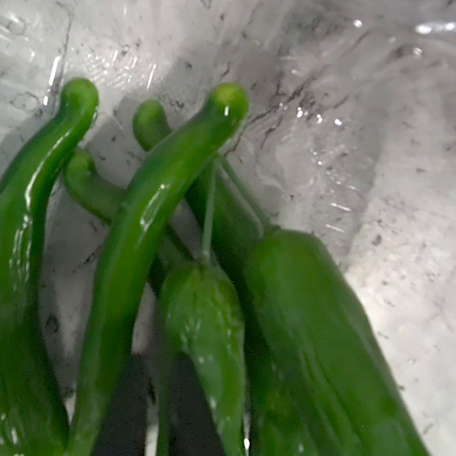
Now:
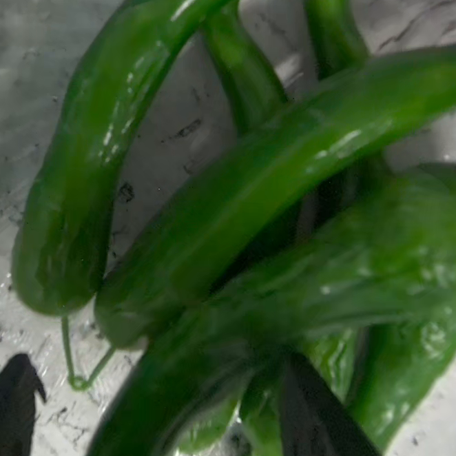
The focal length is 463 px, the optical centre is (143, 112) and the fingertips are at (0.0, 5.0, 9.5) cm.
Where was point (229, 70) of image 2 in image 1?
[89, 205]
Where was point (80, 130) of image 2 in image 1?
out of view
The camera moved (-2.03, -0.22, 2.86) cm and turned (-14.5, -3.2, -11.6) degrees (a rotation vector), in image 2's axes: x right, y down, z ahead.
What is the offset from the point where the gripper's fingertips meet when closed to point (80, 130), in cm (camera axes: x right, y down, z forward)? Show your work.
In image 1: out of view, so can't triangulate
Depth by eye ≈ 9.2 cm
Right of the camera = (x − centre x) × depth ÷ focal length = (80 − 143) × 9.2 ÷ 463 = -1.3 cm
Down from the camera = (y − centre y) × depth ÷ focal length = (130 − 112) × 9.2 ÷ 463 = 0.4 cm
From the fingertips = (right, down, depth) − fingertips = (-1.3, 0.4, 9.2) − (0.0, 5.0, 9.5) = (-1.3, -4.6, -0.3) cm
Between the fingers? no
